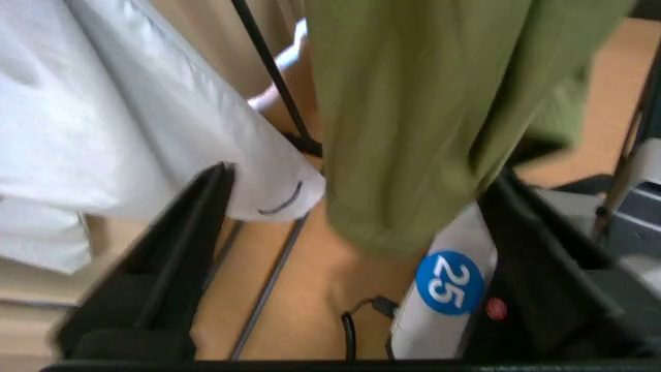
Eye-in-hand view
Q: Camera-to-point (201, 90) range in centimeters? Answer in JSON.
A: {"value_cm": 34.0}
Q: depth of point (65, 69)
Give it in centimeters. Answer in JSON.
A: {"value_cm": 24.9}
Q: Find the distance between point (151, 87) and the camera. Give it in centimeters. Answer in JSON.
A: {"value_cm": 30.6}
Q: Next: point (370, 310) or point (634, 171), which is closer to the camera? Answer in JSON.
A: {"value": "point (634, 171)"}
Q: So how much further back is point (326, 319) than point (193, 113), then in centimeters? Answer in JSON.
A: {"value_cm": 46.9}
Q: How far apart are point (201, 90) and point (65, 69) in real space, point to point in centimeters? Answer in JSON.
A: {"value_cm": 11.4}
